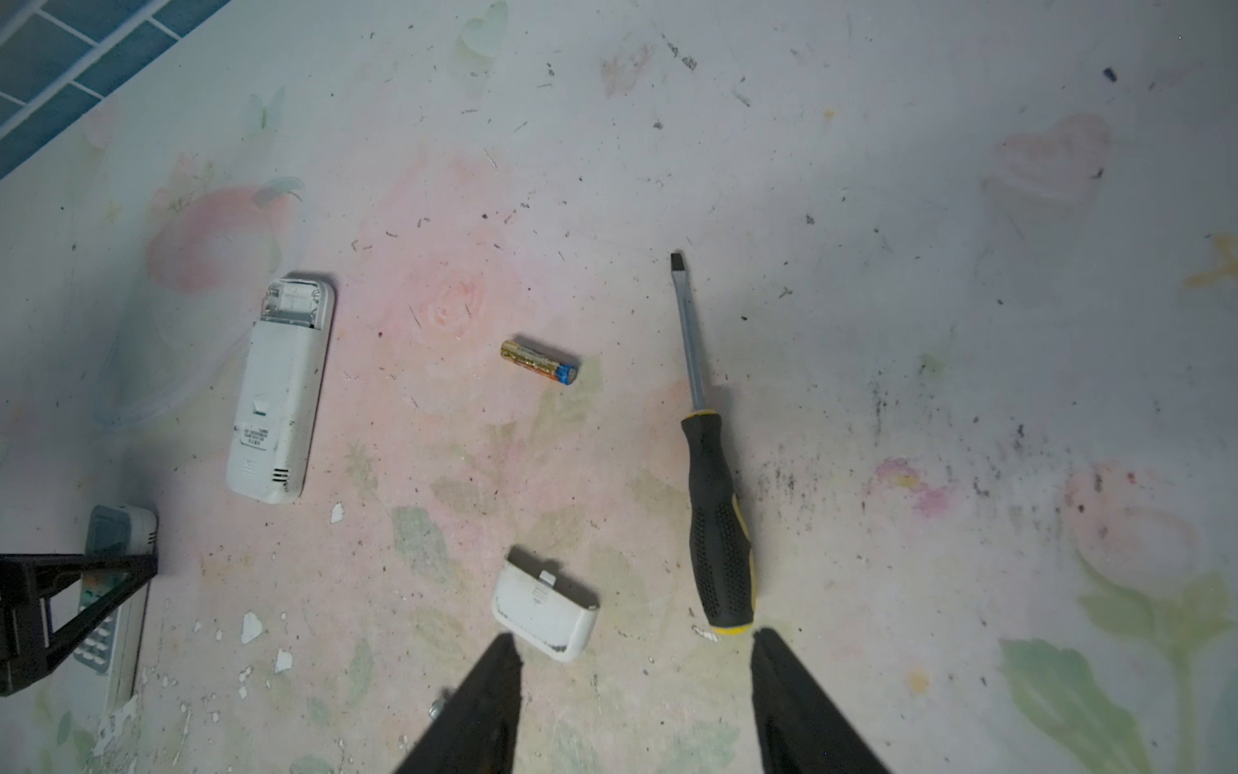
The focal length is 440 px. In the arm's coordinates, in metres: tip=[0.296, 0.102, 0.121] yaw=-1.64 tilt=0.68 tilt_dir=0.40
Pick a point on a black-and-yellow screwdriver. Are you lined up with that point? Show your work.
Black-and-yellow screwdriver: pixel (719, 549)
Where the gripper would land if it went straight down: (701, 567)
Offset right in the image ≈ 0.008 m
Offset up in the image ≈ 0.007 m
Image right, in the arm's axes = (cos(yaw), sin(yaw)) = (cos(-1.64), sin(-1.64)) = (-0.069, -0.998)
Image up, in the arm's axes = (-sin(yaw), cos(yaw)) = (0.998, -0.069)
Move = offset right * image right + offset up * image up = 0.008 * (-0.069, -0.998) + 0.007 * (0.998, -0.069) = (0.006, -0.008) m
New position = tip + move = (0.296, 0.102) + (0.006, -0.008) = (0.302, 0.094) m
Length of the move = sqrt(0.006^2 + (-0.008)^2) = 0.010 m
Lined up (within 0.02 m)? 0.010 < 0.02, so yes
